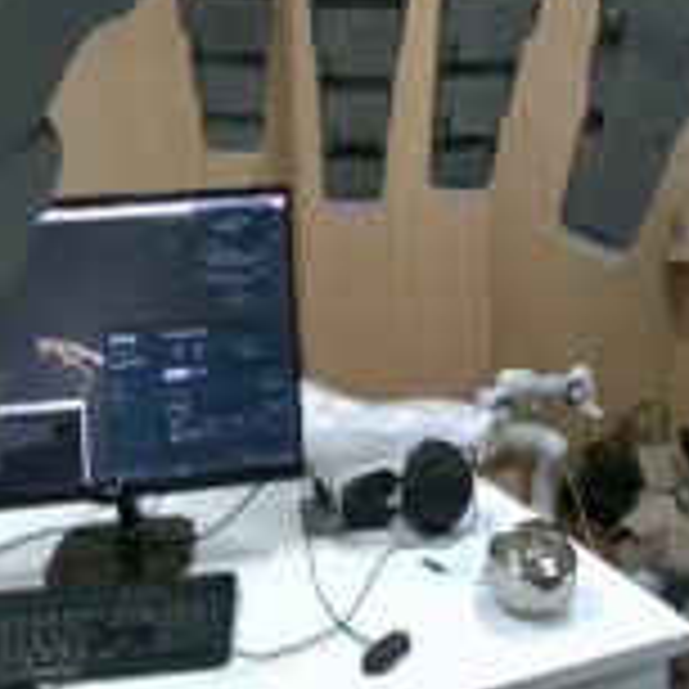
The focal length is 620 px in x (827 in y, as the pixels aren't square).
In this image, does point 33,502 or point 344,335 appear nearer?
point 33,502

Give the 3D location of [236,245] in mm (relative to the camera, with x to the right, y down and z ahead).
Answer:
(-160, -110, 910)

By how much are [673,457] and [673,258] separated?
1.014 meters

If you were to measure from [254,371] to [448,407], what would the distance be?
1.342 feet

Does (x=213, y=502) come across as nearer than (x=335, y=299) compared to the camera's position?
Yes

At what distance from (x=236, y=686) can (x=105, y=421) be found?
14.79 inches

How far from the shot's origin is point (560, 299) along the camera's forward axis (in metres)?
3.183

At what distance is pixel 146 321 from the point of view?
0.884 m

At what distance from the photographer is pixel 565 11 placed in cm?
307.8

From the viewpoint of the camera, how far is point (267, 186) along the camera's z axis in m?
0.920

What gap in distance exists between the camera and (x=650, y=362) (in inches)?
131.32

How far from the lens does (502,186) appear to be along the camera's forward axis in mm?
3061

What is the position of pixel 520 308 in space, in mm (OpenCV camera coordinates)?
(879, -135, 3138)

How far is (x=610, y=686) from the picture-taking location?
706 millimetres

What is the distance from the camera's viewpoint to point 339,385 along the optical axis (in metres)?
2.546

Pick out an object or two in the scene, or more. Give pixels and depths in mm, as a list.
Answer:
- monitor (150, 339): 884 mm
- shiny bowl (533, 569): 756 mm
- keyboard (33, 632): 705 mm

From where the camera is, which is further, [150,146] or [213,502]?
[150,146]

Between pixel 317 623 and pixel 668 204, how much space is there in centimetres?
318.1
